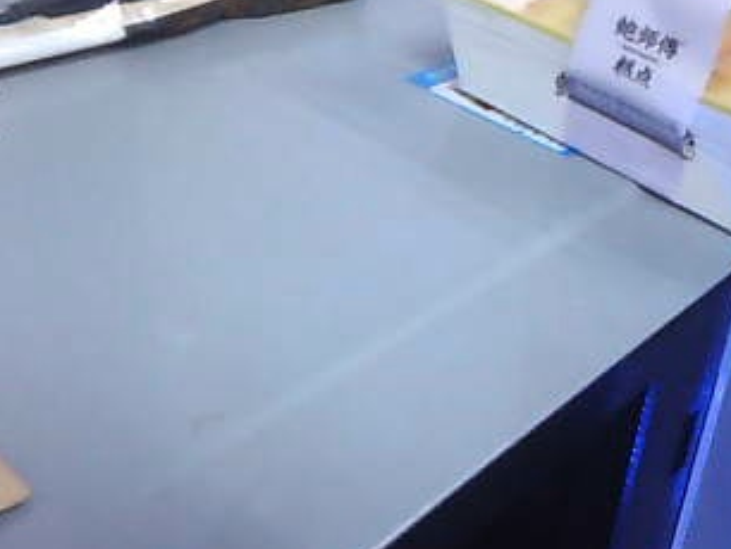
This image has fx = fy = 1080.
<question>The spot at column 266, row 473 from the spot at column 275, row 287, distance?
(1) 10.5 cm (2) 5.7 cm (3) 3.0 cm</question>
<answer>(2)</answer>
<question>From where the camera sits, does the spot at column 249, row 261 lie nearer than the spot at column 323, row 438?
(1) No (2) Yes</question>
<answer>(1)</answer>
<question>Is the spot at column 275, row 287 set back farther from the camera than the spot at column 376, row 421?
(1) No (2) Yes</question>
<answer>(2)</answer>
